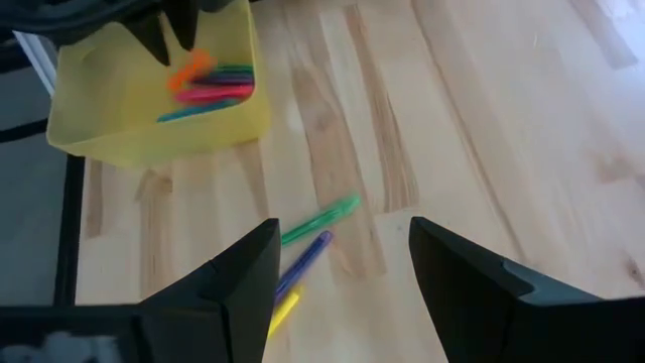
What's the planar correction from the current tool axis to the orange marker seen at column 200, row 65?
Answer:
143 mm to the left and 47 mm up
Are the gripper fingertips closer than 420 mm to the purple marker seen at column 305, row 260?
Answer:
yes
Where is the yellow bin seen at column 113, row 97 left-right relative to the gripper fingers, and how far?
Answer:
233 mm to the left
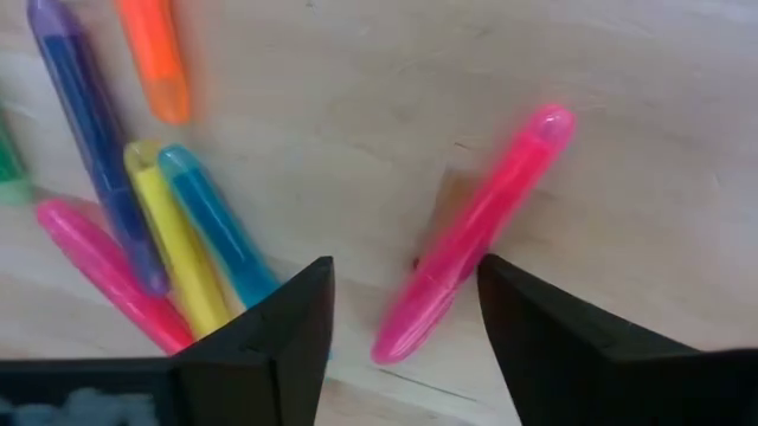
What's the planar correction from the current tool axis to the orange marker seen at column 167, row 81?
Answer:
63 mm to the left and 52 mm up
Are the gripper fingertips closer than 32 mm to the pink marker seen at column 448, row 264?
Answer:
yes
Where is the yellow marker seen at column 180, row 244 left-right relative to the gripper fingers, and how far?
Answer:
70 mm to the left
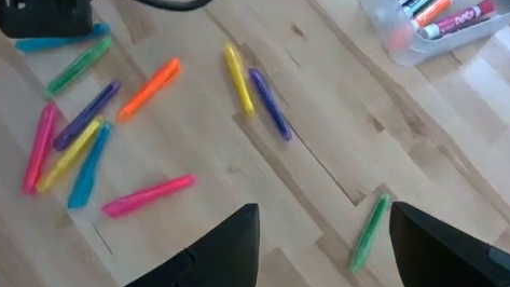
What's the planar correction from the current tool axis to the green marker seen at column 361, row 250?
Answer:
51 mm to the right and 149 mm down
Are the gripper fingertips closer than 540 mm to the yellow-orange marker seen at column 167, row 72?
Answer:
yes
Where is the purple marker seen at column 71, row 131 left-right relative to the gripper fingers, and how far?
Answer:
229 mm to the left
